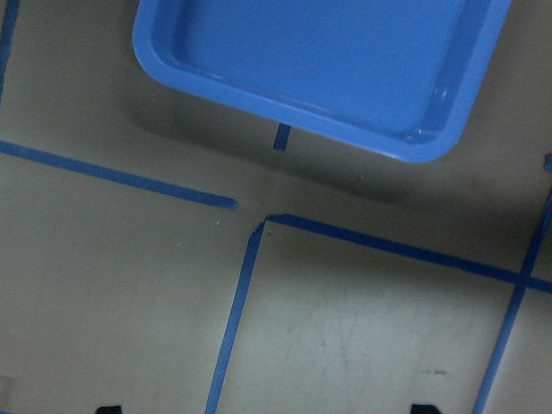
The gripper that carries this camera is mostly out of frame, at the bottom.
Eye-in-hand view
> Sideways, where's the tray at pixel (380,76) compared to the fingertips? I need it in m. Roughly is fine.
Right 0.11 m
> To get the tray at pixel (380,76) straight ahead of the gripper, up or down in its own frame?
Up
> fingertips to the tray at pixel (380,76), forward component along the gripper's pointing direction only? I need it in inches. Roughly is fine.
Approx. 10 in
